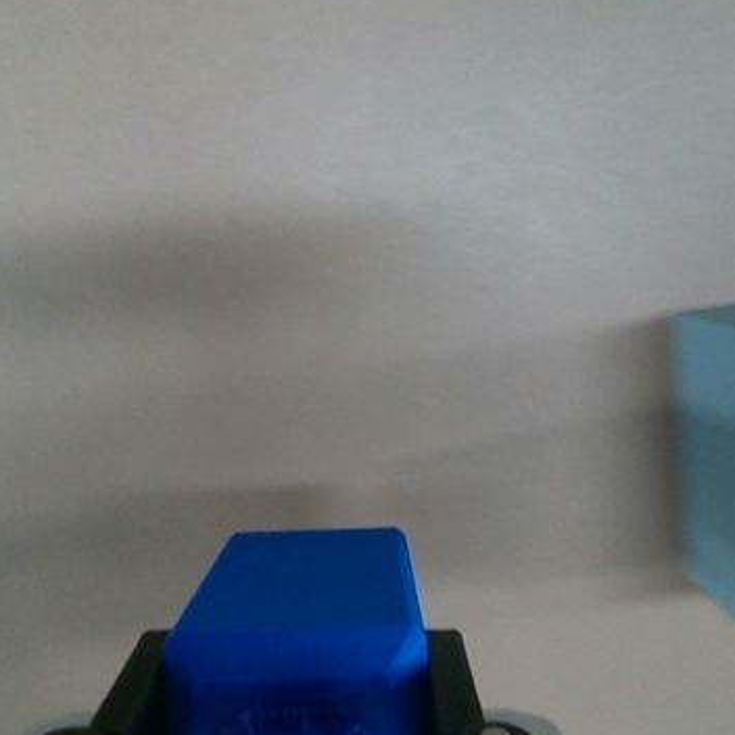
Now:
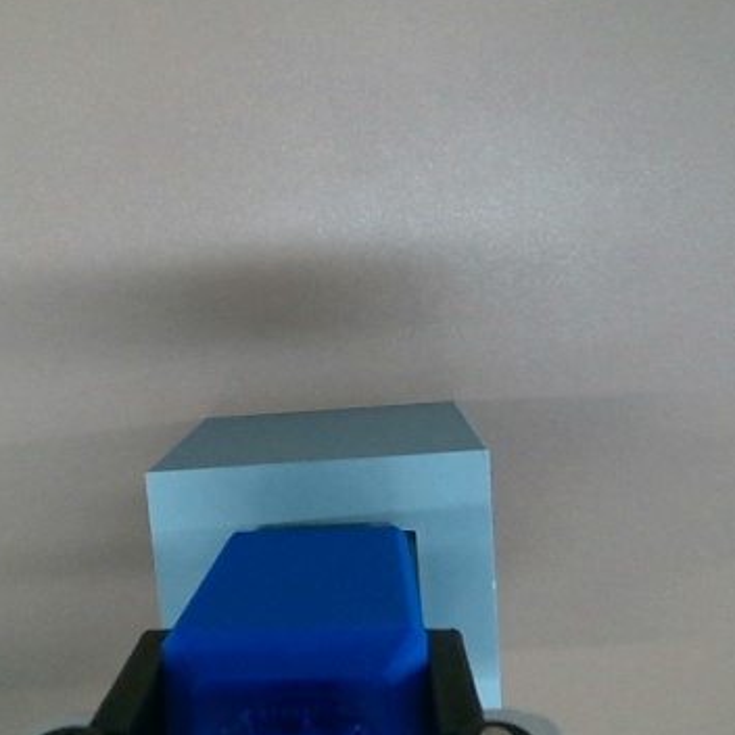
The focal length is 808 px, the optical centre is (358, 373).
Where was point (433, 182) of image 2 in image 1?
out of view
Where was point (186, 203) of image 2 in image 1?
[651, 66]
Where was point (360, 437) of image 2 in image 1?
out of view
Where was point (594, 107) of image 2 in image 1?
out of view
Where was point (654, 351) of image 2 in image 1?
out of view
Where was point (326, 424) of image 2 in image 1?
out of view
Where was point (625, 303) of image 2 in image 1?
out of view
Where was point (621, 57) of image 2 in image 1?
out of view
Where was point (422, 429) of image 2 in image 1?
out of view
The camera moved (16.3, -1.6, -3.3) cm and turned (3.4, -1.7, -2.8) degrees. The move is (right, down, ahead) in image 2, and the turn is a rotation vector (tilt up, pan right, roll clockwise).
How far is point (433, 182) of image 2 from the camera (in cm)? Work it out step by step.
In image 1: out of view, so can't triangulate
Depth by eye ≈ 28.2 cm
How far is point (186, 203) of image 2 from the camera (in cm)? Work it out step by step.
In image 1: (651, 66)
Lens distortion: small
Corrected for the turn = (651, 66) rotated by (-3.4, 1.7, 2.8) degrees = (686, 132)
Parallax in x = 686 - 186 = 500 px
Pixels from centre = 686 - 358 = 328 px
Depth = (focal length · move right - pixels from centre · move ahead) / parallax = (808 · 16.3 - 328 · (-3.3)) / 500 = (13170.4 - (-1082.4)) / 500 = 14252.8 / 500 = 28.5 cm
